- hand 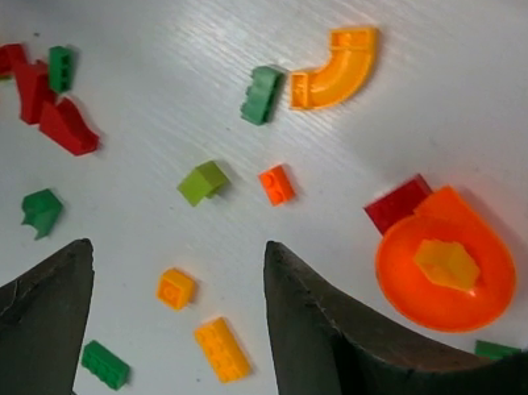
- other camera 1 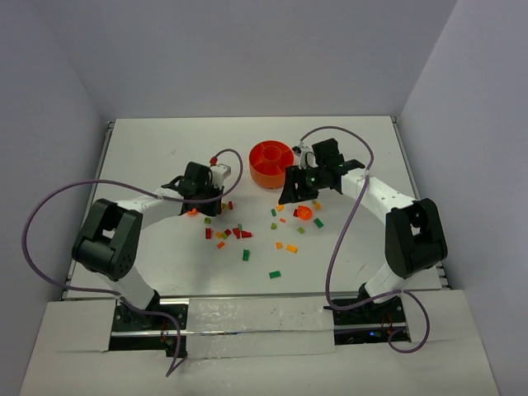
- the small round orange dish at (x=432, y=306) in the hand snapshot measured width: 1.8 inches
